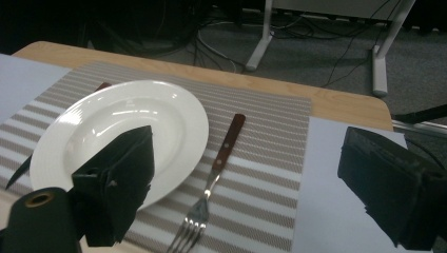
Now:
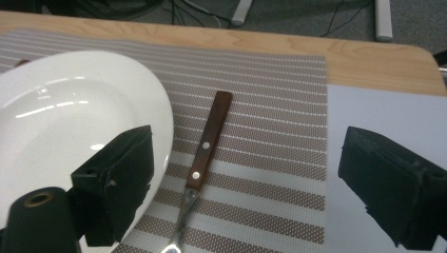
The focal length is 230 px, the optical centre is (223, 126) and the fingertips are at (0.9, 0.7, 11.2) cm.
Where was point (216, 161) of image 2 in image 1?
[231, 157]
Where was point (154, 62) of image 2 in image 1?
[193, 92]
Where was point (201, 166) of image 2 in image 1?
[222, 157]
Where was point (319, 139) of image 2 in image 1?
[300, 149]
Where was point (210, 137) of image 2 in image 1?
[229, 141]
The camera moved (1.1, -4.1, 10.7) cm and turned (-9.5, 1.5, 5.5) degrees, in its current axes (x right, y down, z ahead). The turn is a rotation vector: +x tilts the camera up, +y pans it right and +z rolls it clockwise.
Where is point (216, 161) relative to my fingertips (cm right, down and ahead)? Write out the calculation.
Match in image 1: (231, 157)
Lens distortion: small
Corrected for the turn = (231, 157) rotated by (9.5, -1.5, -5.5) degrees = (226, 118)
Parallax in y = 118 - 161 = -43 px
Pixels from centre = 118 - 126 = -8 px
Depth = (focal length · move down - pixels from centre · move ahead) / parallax = (230 · (-4.1) - (-8) · 10.7) / (-43) = (-943 - (-85.6)) / (-43) = -857.4 / (-43) = 19.9 cm
Right of the camera = (x - centre x) · depth / focal length = (216 - 223) · 19.9 / 230 = -0.6 cm
Down from the camera = (y - centre y) · depth / focal length = (161 - 126) · 19.9 / 230 = 3.0 cm
From the fingertips = (right, down, depth) - fingertips = (-0.6, 3.0, 19.9) - (0.9, 0.7, 11.2) = (-1.5, 2.3, 8.7) cm
Would the fingertips close on that exact spot? no
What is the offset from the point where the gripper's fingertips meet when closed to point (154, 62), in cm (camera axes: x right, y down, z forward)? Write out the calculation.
Match in image 1: (193, 92)
Lens distortion: small
Corrected for the turn = (193, 92) rotated by (9.5, -1.5, -5.5) degrees = (180, 55)
Parallax in x = 180 - 154 = 26 px
Pixels from centre = 180 - 223 = -43 px
Depth = (focal length · move right - pixels from centre · move ahead) / parallax = (230 · 1.1 - (-43) · 10.7) / 26 = (253 - (-460.1)) / 26 = 713.1 / 26 = 27.4 cm
Right of the camera = (x - centre x) · depth / focal length = (154 - 223) · 27.4 / 230 = -8.2 cm
Down from the camera = (y - centre y) · depth / focal length = (62 - 126) · 27.4 / 230 = -7.6 cm
From the fingertips = (right, down, depth) - fingertips = (-8.2, -7.6, 27.4) - (0.9, 0.7, 11.2) = (-9.1, -8.3, 16.2) cm
Would the fingertips close on that exact spot? no
